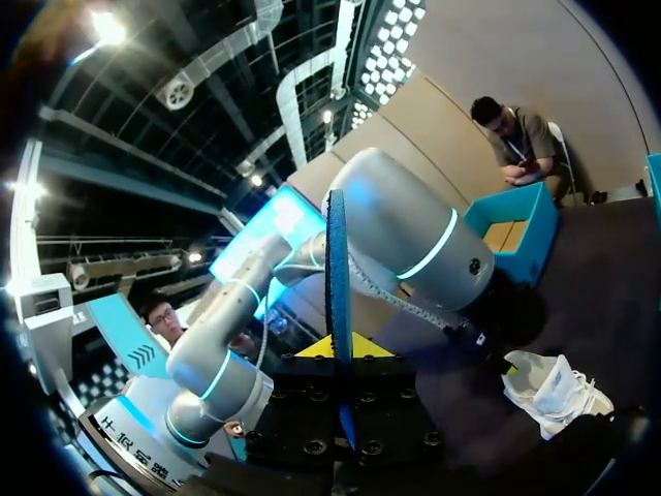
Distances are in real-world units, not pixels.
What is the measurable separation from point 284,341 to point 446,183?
8.520 ft

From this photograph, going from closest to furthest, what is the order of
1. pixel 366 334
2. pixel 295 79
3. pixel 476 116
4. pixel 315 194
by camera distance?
pixel 476 116 < pixel 315 194 < pixel 366 334 < pixel 295 79

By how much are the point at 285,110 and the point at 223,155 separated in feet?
6.849

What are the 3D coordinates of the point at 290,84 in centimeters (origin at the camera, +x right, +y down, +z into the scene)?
(-124.2, -385.7, 371.6)

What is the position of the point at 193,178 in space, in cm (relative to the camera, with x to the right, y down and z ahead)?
(-397.6, -198.8, 443.5)

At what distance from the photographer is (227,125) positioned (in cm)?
408.8

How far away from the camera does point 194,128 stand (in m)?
3.307

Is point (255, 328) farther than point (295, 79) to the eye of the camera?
No

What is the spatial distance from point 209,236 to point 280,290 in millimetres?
5744

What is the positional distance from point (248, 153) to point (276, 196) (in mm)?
4654

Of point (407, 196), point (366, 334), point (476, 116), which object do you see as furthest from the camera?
point (366, 334)

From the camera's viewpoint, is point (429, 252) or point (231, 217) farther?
point (231, 217)

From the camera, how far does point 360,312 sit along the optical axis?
84.26 inches

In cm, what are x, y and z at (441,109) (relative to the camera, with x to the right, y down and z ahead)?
(117.3, -177.2, 203.4)

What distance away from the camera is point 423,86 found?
197.1 cm

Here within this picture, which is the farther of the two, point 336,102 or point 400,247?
point 336,102

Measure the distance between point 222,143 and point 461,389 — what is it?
6.224 meters

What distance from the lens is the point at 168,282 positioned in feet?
17.600

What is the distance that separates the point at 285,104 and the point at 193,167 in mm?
2811

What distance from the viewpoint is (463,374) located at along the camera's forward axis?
432mm

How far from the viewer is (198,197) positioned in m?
5.018

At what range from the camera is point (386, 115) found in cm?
219.1

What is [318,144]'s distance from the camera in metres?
6.404
